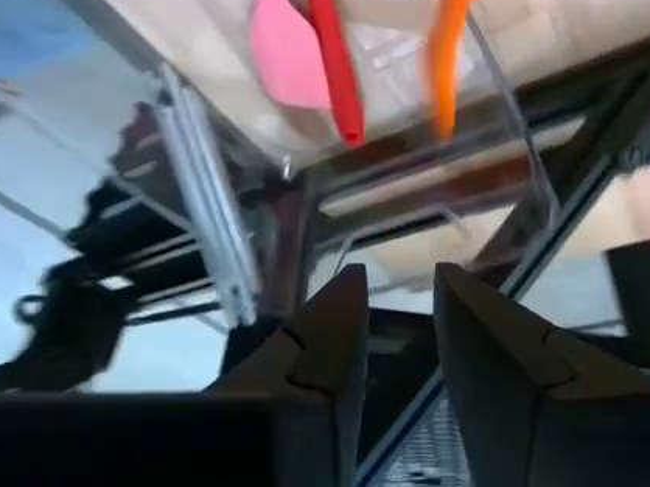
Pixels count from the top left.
Toward which side of the photo does the pink spatula at (274, 42) have to be moved to sit in line with the gripper?
=> Right.
For the gripper to reach the pink spatula at (274, 42), is the correct image-space direction down or up?
=> Up.
